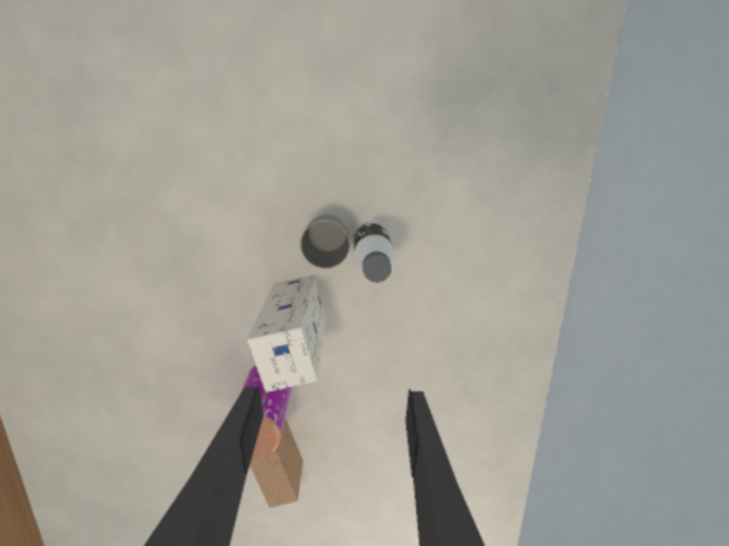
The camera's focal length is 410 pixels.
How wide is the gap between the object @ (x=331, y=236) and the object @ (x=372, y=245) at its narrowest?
about 0.2 inches

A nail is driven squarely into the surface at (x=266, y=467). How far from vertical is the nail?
about 0 deg

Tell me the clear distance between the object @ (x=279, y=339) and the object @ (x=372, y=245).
about 2.7 inches

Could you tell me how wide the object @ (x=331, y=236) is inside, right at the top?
about 2.2 inches

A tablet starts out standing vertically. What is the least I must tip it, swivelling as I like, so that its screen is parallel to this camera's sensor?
about 70 deg

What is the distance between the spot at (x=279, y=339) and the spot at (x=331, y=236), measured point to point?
about 6.6 inches

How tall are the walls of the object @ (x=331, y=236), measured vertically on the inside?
about 2.2 inches

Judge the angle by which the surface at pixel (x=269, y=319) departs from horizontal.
about 90 deg

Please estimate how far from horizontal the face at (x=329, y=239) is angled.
about 0 deg

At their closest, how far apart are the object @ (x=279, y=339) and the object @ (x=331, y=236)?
about 1.3 inches

